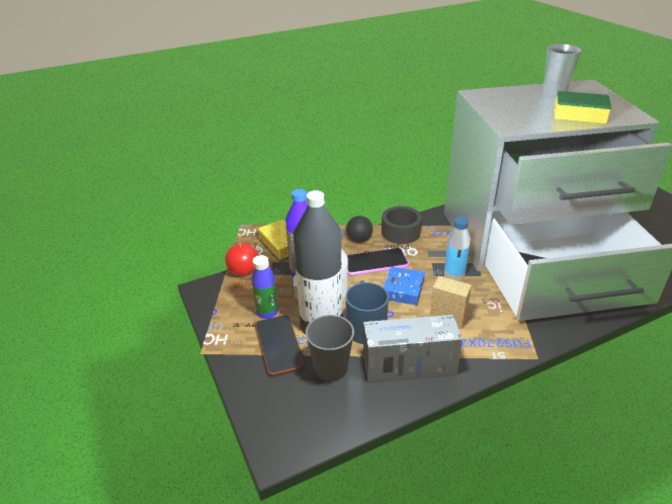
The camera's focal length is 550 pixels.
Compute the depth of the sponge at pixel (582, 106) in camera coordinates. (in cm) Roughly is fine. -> 110
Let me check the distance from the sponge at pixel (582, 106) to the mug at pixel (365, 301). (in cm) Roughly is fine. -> 58
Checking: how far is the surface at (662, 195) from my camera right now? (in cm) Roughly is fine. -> 152
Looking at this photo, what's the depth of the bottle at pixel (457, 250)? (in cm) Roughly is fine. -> 120
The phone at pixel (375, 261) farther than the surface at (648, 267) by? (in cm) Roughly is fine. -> 21
